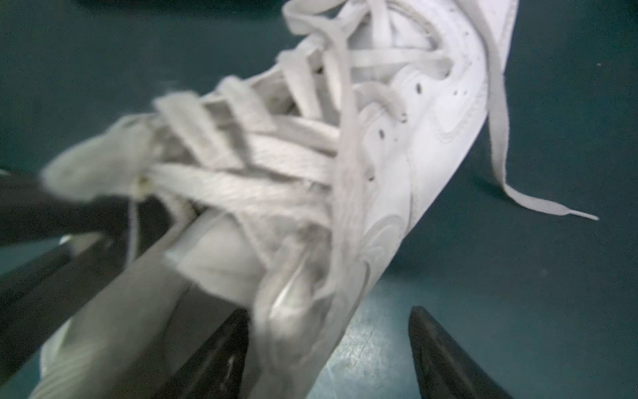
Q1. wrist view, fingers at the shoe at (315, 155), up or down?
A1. Up

